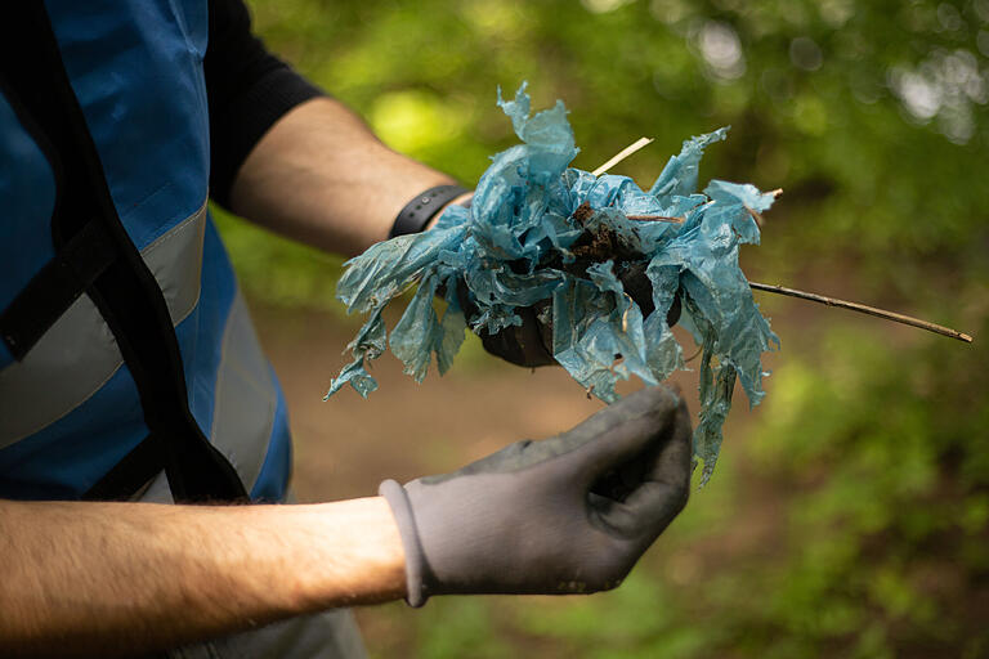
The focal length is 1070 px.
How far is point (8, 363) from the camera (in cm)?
51.3
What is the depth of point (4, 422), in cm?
52.9
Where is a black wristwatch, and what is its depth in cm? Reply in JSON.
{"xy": [424, 209], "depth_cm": 68.3}
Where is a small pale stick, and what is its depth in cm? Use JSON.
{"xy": [623, 155], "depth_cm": 63.4}
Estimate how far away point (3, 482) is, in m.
0.551
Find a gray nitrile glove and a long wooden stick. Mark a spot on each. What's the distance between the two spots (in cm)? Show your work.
Gray nitrile glove: at (549, 506), depth ≈ 53.6 cm
Long wooden stick: at (862, 310), depth ≈ 57.0 cm
Gap across the image ≈ 19.5 cm
Depth gap = 57.0 - 53.6 = 3.4 cm
Total distance = √(gap across the image² + depth gap²) = √(19.5² + 3.4²) = 19.8 cm
